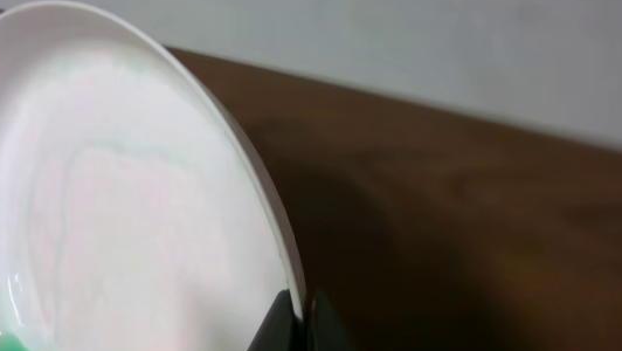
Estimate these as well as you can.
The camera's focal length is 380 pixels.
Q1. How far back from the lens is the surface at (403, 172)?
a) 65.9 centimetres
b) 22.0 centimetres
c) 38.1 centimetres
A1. c)

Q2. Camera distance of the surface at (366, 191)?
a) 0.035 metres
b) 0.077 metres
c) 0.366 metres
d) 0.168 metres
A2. c)

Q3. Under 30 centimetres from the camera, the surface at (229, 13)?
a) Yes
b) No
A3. b)

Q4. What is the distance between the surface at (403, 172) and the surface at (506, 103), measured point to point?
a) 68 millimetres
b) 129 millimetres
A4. b)

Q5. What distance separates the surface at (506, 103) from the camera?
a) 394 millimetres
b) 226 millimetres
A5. a)

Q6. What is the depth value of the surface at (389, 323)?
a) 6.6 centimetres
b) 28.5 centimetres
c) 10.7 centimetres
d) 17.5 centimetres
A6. b)

